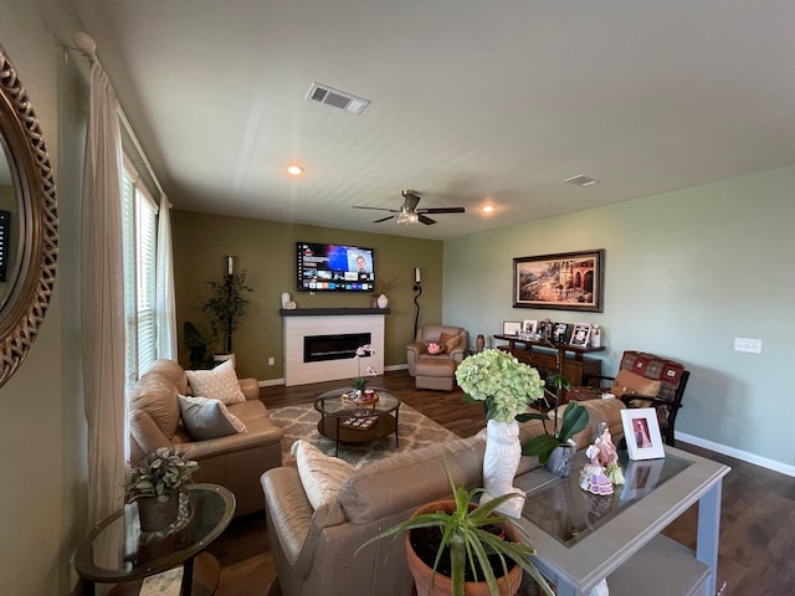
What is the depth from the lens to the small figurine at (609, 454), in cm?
154.3
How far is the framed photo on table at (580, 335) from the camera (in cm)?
448.6
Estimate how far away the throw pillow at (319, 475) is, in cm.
155.4
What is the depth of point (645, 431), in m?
1.764
